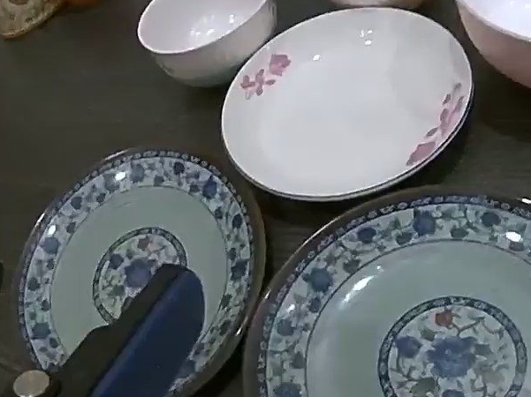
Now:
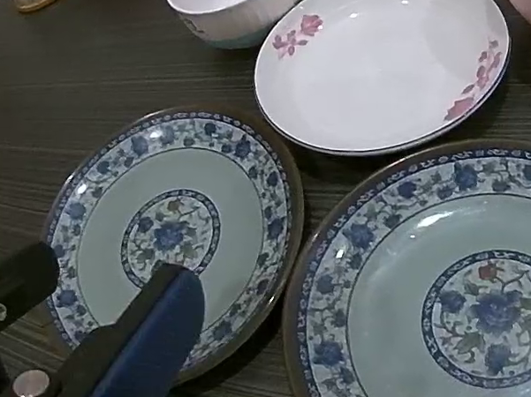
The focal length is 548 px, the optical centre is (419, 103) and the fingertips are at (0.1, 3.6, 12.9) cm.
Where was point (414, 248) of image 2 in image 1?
[372, 293]
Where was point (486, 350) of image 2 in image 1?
[440, 395]
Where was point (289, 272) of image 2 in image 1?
[250, 314]
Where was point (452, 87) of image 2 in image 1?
[415, 131]
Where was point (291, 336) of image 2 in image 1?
[251, 377]
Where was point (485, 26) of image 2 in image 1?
[450, 68]
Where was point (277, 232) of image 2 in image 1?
[240, 274]
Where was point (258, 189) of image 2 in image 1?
[223, 231]
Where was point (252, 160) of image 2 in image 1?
[218, 201]
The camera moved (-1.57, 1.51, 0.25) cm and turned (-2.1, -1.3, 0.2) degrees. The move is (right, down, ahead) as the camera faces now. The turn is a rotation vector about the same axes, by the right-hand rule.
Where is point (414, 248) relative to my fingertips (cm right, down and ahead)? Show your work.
In image 1: (372, 293)
Lens distortion: too large to triangulate
Depth ~ 28.4 cm
Right of the camera ~ -0.2 cm
Down from the camera ~ 7.7 cm
Offset = (right, down, depth) - fingertips = (-0.2, 7.7, 28.4) - (0.1, 3.6, 12.9) = (-0.3, 4.1, 15.5) cm
Between the fingers? no
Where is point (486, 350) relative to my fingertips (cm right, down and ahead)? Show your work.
In image 1: (440, 395)
Lens distortion: too large to triangulate
Depth ~ 24.3 cm
Right of the camera ~ 3.2 cm
Down from the camera ~ 11.9 cm
Offset = (right, down, depth) - fingertips = (3.2, 11.9, 24.3) - (0.1, 3.6, 12.9) = (3.1, 8.3, 11.4) cm
Between the fingers? no
